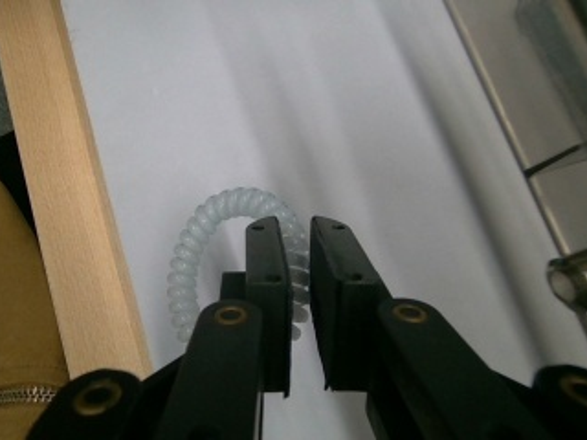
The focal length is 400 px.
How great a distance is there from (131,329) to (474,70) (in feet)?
0.604

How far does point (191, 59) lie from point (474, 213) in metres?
0.134

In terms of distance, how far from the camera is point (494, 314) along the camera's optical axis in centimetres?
15.6

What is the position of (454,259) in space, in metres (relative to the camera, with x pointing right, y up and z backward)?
(0.062, -0.015, -0.160)

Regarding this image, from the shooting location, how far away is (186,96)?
6.56 inches

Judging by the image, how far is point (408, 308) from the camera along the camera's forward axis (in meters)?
0.073

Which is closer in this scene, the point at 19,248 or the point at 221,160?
the point at 221,160

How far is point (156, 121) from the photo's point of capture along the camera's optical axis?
163mm

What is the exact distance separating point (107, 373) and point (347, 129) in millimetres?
136

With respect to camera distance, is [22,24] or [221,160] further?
[22,24]

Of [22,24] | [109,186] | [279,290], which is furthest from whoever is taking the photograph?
[22,24]

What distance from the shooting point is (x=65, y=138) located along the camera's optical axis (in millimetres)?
178

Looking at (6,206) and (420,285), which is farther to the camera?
(6,206)

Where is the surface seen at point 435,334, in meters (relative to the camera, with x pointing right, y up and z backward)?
(0.023, -0.018, -0.066)

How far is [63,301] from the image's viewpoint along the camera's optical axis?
0.163 meters

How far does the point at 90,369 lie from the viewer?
15.9 cm

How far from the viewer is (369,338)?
3.03 inches

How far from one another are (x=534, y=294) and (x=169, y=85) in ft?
0.553

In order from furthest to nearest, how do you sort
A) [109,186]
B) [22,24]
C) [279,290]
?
[22,24]
[109,186]
[279,290]

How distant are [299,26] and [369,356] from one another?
5.93 inches

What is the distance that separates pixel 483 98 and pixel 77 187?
0.182 meters

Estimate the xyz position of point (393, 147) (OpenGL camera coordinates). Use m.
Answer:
(0.041, 0.030, -0.168)

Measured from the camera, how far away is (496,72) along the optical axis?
17.9 centimetres
